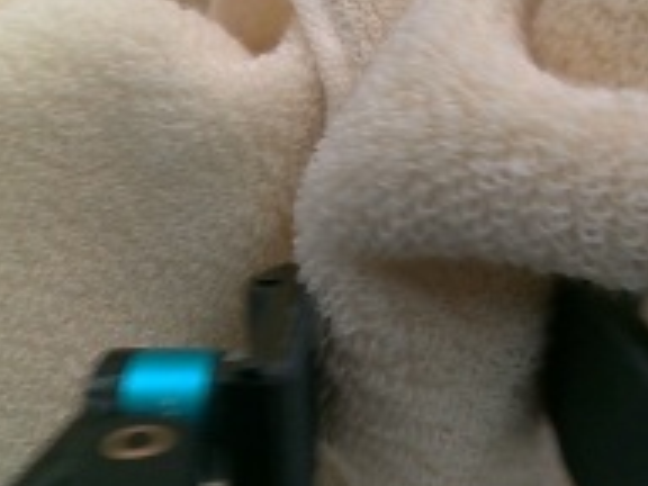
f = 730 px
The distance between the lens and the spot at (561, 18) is 0.088 m.
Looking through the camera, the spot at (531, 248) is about 0.078 m away.
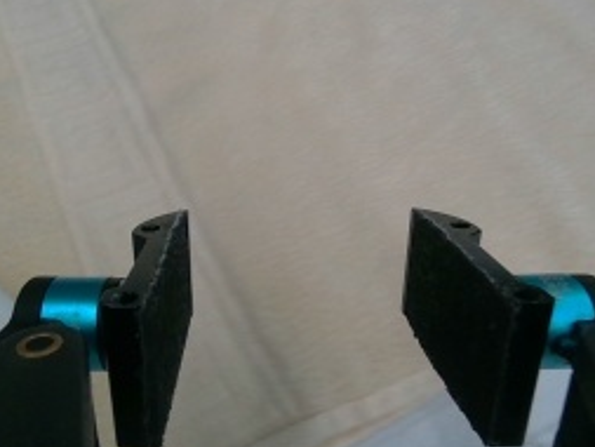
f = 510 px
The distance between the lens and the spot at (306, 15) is 0.256 m.
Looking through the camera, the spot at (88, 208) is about 0.185 m away.
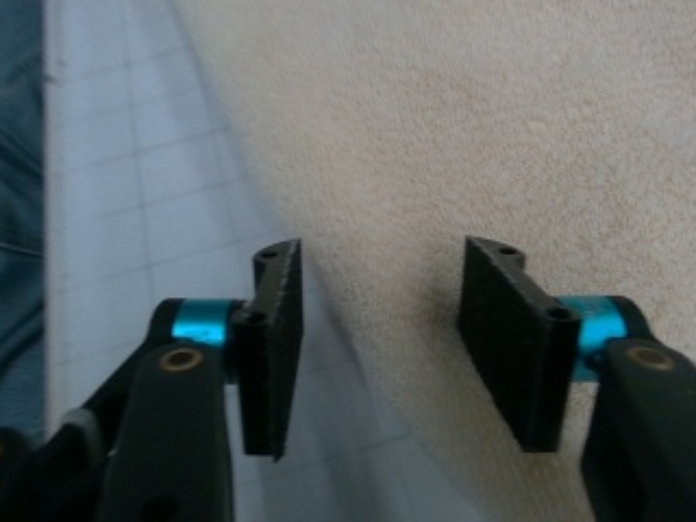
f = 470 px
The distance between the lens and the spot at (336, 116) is 0.150 m.
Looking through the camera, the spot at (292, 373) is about 0.085 m away.
